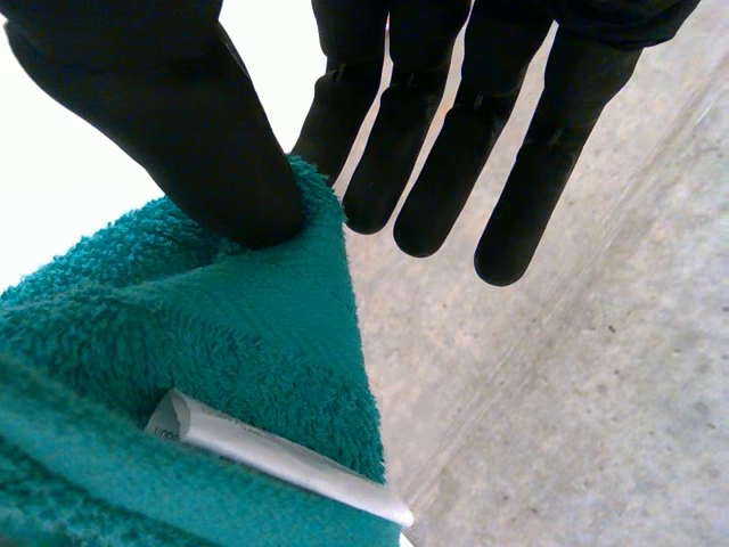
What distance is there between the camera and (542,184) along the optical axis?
11.9 cm

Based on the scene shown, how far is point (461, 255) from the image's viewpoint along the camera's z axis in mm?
728

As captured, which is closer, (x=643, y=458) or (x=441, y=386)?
(x=643, y=458)

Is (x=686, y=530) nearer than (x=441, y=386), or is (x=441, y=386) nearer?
(x=686, y=530)

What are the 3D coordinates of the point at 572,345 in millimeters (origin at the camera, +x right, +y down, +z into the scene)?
(292, 105, 615)

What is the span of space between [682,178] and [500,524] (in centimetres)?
52.8

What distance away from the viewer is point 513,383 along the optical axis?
25.40 inches

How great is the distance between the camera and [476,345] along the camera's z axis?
2.245 feet

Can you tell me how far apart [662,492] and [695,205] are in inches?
14.13

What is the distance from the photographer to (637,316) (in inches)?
22.85

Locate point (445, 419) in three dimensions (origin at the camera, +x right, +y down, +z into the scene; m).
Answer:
(0.131, 0.230, 0.685)

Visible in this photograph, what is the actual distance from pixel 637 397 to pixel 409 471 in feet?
1.12

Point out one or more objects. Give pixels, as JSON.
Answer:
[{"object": "white label", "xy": [275, 462]}]

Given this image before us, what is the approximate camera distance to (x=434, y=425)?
0.69m

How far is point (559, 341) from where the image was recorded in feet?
2.05

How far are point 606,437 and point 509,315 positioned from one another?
200 millimetres

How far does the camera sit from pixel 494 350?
0.67 m
